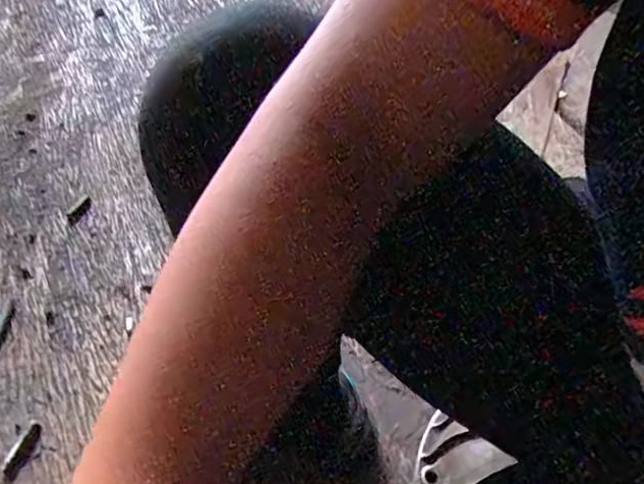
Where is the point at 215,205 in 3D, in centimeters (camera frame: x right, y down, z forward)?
(-4.8, -1.6, 25.1)

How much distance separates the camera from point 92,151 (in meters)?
0.958

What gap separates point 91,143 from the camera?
38.05 inches

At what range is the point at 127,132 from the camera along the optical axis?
0.994 m

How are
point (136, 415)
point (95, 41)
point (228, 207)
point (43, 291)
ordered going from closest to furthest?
point (136, 415) → point (228, 207) → point (43, 291) → point (95, 41)

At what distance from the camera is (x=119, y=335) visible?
722mm

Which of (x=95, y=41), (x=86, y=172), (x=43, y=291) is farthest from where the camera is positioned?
(x=95, y=41)

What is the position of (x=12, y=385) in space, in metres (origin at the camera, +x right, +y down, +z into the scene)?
(-0.379, 0.176, 0.662)

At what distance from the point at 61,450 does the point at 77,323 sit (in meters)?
0.172

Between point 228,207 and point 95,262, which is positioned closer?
point 228,207

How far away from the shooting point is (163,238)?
83.8 cm

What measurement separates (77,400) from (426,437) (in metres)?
0.415

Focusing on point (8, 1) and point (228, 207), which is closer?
point (228, 207)

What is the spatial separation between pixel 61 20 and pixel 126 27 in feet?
0.516

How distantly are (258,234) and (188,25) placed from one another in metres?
1.096

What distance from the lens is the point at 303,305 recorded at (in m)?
0.307

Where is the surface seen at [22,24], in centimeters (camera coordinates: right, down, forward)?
(-67.2, -48.5, 121.9)

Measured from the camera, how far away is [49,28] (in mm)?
1184

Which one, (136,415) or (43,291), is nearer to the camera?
(136,415)

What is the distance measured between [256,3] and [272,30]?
0.233ft

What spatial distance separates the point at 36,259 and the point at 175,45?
1.930ft

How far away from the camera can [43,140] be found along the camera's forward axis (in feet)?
3.108

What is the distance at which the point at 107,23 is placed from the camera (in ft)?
3.928
